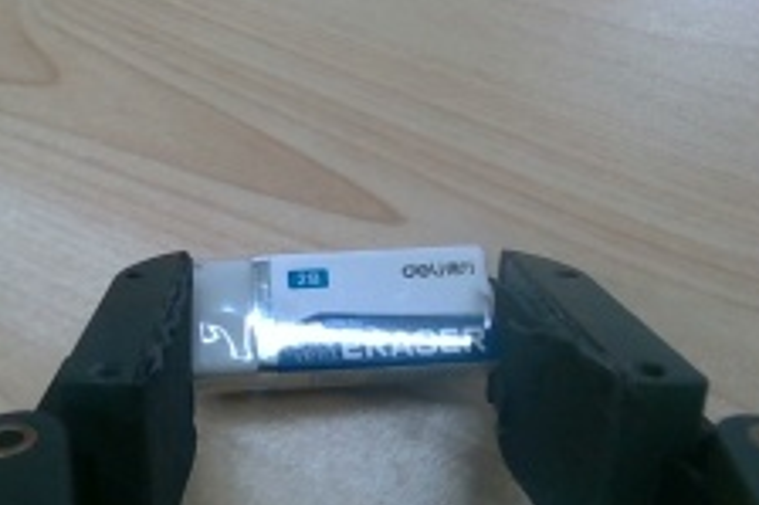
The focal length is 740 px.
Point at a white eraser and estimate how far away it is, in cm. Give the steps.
Location: (343, 320)
Edges: (338, 251), (347, 382)
Size in the image = √((347 − 338)² + (382 − 251)²) = 131 px
True size ≈ 1.7 cm
Distance = focal length × true size ÷ size in the image = 740 × 1.7 ÷ 131 = 9.6 cm
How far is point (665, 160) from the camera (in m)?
0.128
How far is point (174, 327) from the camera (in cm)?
8.2
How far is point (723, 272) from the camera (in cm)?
11.8
